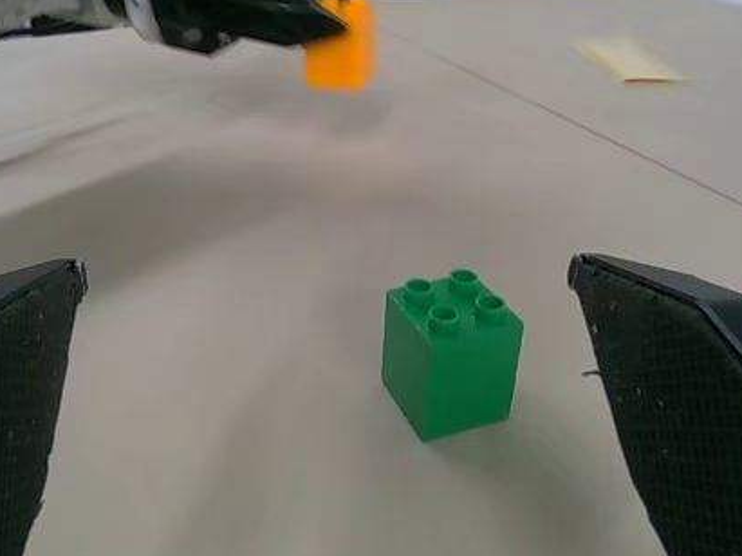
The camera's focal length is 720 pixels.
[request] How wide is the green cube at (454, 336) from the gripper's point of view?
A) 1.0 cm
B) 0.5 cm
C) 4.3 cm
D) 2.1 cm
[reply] C
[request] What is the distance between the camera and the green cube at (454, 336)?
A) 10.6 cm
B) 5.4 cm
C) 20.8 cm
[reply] C
